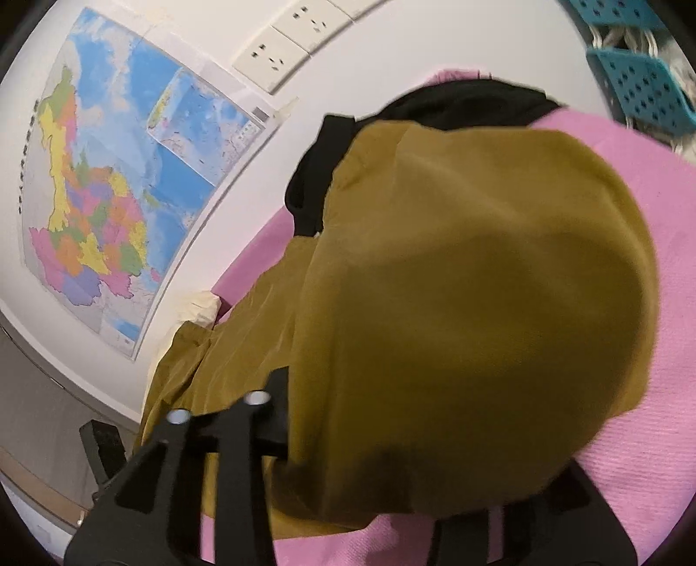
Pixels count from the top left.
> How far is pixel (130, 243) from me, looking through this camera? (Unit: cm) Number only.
42.0
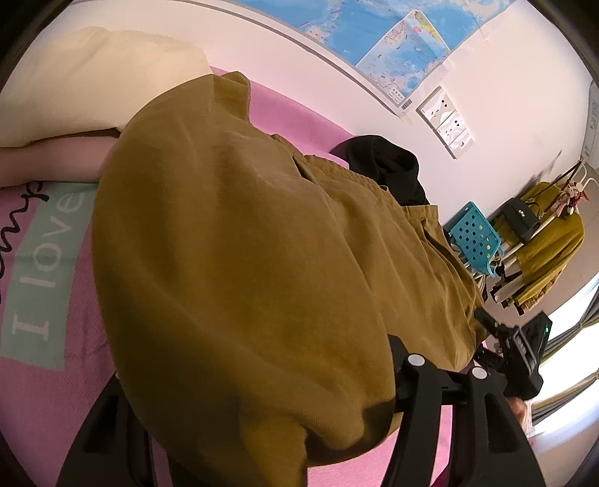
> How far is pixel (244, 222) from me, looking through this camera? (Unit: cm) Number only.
7.6
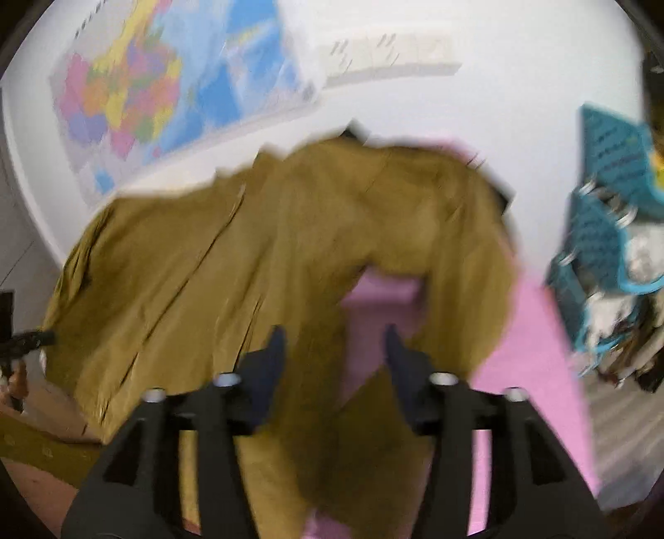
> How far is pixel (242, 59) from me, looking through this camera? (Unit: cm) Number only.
33.5
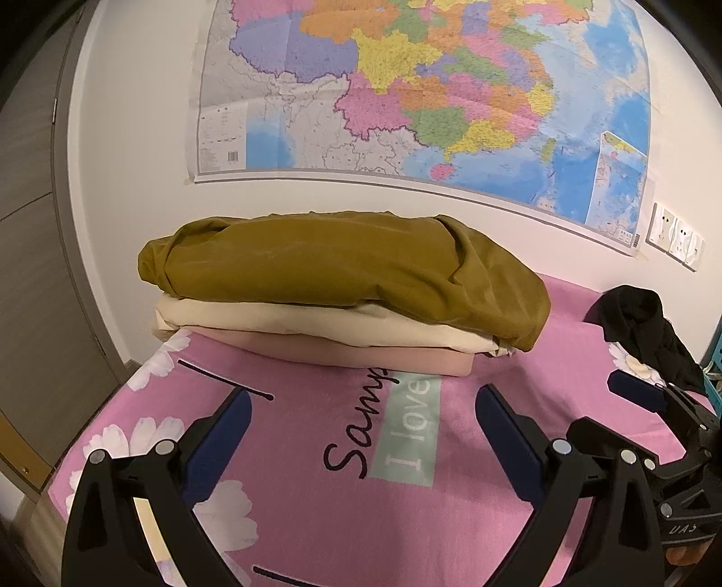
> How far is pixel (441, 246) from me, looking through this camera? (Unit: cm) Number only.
26.2
